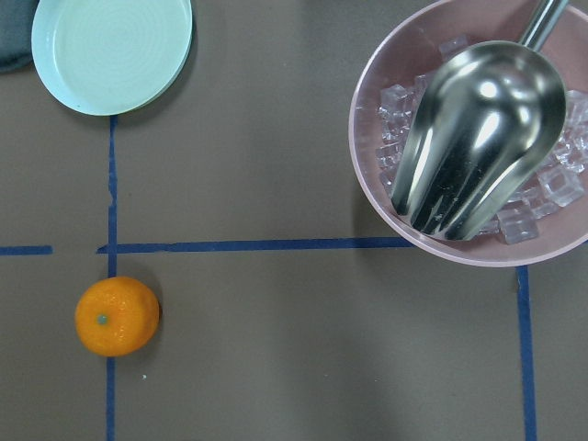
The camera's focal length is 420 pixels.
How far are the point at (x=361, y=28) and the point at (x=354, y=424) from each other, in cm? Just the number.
38.1
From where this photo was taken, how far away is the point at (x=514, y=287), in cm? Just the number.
38.1
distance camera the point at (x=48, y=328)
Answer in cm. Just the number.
45.9
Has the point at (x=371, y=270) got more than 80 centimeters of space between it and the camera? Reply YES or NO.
NO
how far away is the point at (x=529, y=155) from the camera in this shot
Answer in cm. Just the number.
30.4
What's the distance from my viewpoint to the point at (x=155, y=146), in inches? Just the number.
17.7
